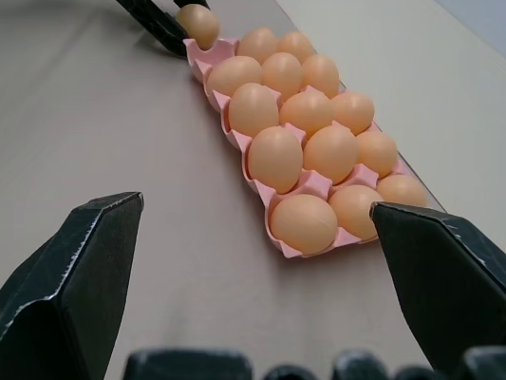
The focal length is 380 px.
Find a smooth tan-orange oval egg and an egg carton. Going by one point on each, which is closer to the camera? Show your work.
Smooth tan-orange oval egg: pixel (303, 219), depth ≈ 22.9 cm
Egg carton: pixel (313, 183), depth ≈ 26.1 cm
Comparison: 22.9 < 26.1
Closer to the camera: smooth tan-orange oval egg
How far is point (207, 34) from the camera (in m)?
0.365
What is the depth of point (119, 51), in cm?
35.8
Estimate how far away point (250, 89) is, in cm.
28.9
